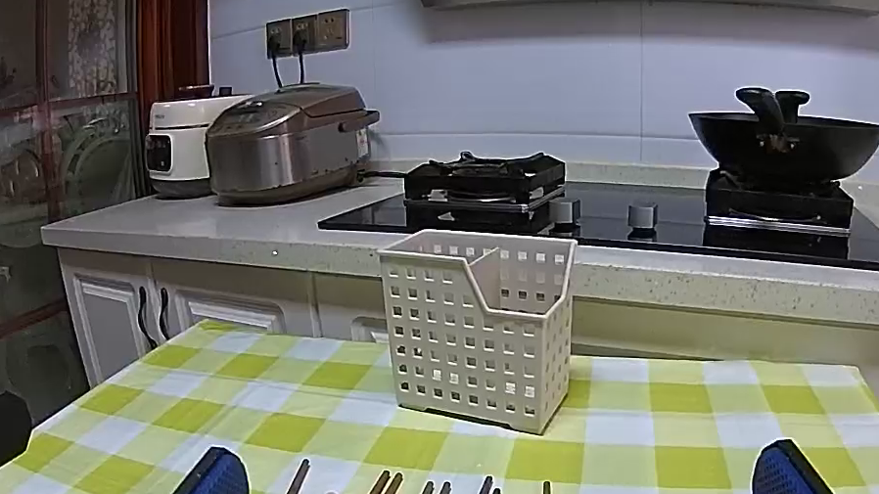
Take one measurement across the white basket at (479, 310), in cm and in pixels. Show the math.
Physical size ~ 16.4 cm
Edges: (468, 417), (479, 234)
Size in pixels = sqrt((479 - 468)**2 + (417 - 234)**2) = 183 px
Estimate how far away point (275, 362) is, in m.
0.637
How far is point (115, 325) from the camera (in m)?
1.039
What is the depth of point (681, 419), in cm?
50.9
